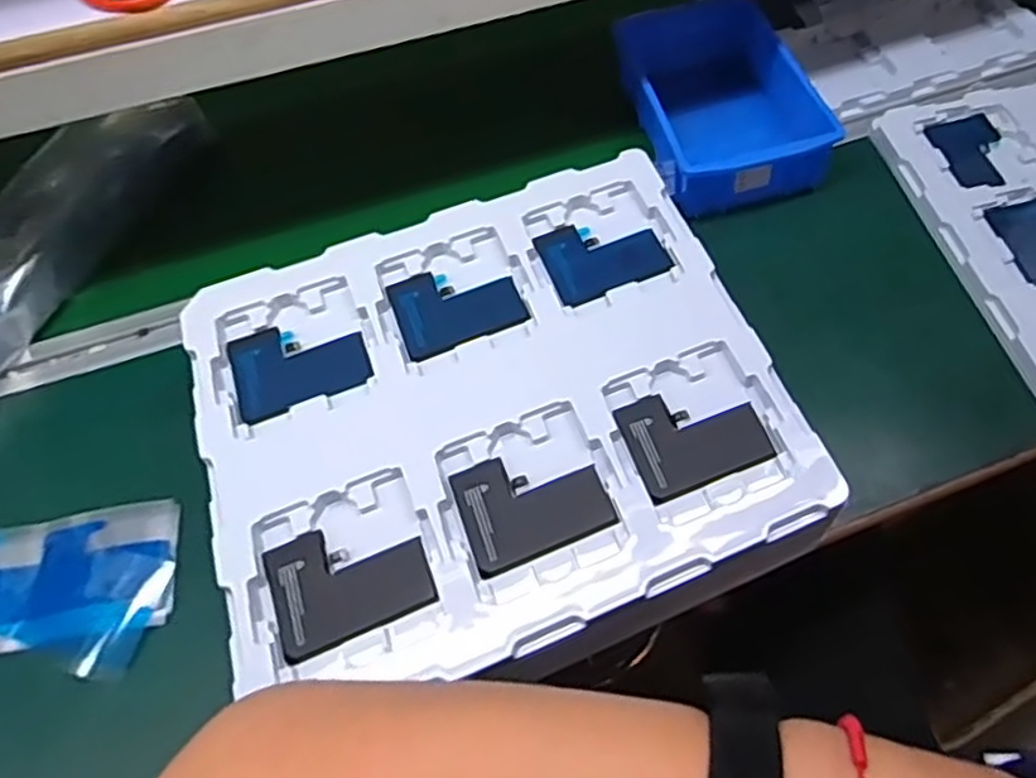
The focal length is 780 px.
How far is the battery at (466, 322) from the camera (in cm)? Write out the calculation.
Opposite edges: (398, 326), (514, 282)
Actual size ≈ 7.9 cm
Apparent size = √((514 − 398)² + (326 − 282)²) = 124 px
Depth = focal length × actual size / apparent size = 780 × 7.9 / 124 = 49.7 cm
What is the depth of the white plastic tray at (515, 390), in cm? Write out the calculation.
Opposite edges: (230, 686), (849, 483)
Actual size ≈ 37.8 cm
Apparent size = √((849 − 230)² + (686 − 483)²) = 651 px
Depth = focal length × actual size / apparent size = 780 × 37.8 / 651 = 45.3 cm
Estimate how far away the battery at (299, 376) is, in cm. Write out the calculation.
Opposite edges: (234, 385), (363, 338)
Actual size ≈ 8.3 cm
Apparent size = √((363 − 234)² + (385 − 338)²) = 137 px
Depth = focal length × actual size / apparent size = 780 × 8.3 / 137 = 47.3 cm
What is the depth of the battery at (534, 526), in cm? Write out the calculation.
Opposite edges: (464, 529), (597, 474)
Actual size ≈ 7.8 cm
Apparent size = √((597 − 464)² + (529 − 474)²) = 144 px
Depth = focal length × actual size / apparent size = 780 × 7.8 / 144 = 42.2 cm
